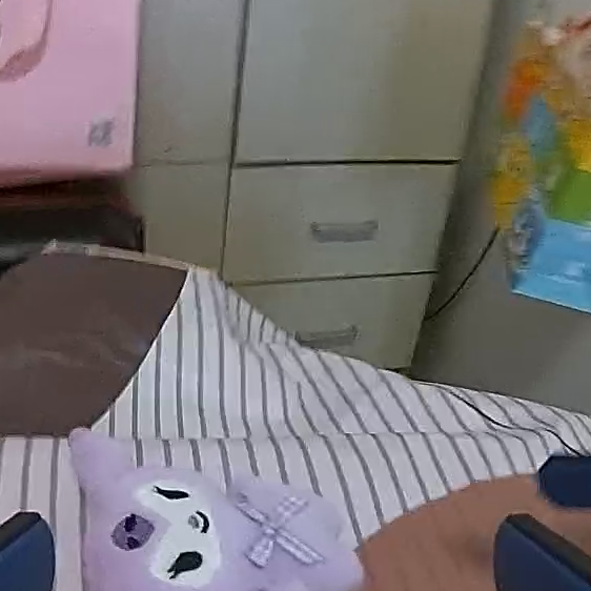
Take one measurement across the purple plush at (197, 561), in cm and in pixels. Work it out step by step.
True size ≈ 9.8 cm
Endpoints: (83, 564), (358, 558)
Size in pixels = √((358 - 83)² + (564 - 558)²) = 275 px
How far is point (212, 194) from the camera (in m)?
1.018
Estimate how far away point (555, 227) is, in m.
0.681
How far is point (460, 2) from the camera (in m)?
0.950
